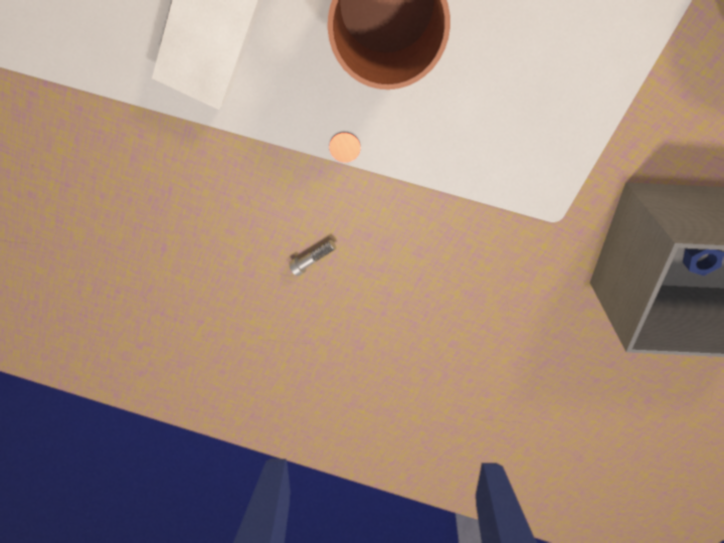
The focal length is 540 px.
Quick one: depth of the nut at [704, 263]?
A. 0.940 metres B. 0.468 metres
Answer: B.
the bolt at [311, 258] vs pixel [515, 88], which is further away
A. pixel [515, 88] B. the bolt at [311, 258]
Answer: B.
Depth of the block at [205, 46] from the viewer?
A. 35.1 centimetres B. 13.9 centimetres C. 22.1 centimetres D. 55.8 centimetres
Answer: A.
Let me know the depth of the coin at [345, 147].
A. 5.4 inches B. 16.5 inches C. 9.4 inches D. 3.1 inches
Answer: B.
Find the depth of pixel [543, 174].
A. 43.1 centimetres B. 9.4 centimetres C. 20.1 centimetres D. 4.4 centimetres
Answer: A.
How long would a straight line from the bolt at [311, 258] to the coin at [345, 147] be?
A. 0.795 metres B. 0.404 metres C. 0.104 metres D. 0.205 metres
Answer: C.
